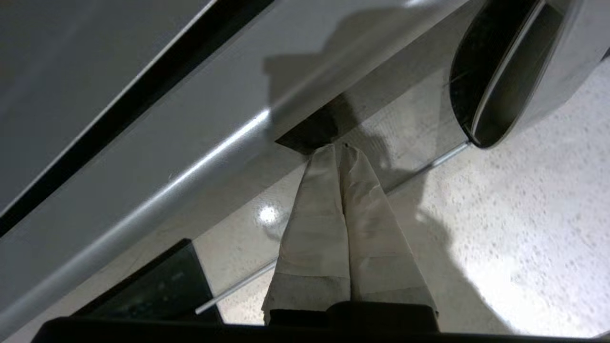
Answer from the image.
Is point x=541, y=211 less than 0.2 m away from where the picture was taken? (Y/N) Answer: N
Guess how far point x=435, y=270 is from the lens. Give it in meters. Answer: 0.30 m
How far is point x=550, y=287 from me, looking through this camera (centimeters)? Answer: 26 cm
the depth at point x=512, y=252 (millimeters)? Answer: 279 mm
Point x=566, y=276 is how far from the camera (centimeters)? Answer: 26 cm
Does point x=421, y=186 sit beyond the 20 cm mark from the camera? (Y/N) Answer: Y
